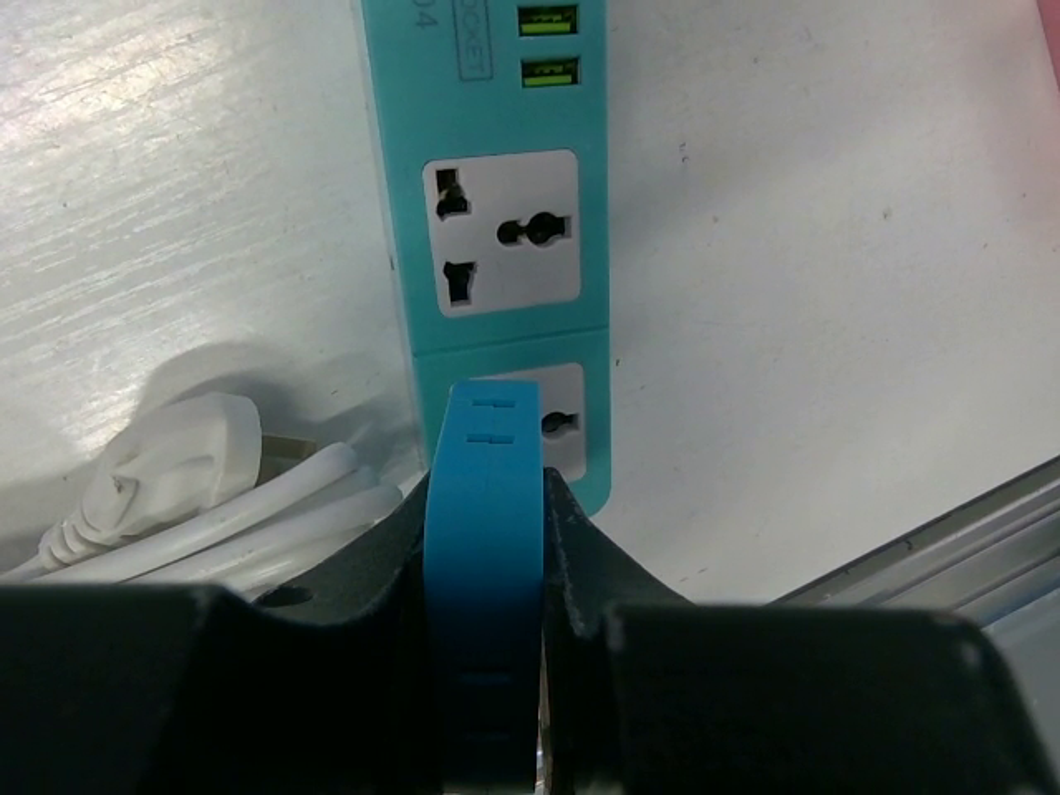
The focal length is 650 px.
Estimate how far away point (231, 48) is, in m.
0.141
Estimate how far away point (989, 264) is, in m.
0.221
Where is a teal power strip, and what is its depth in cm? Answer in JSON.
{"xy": [487, 95], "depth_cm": 13.1}
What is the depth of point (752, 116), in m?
0.178
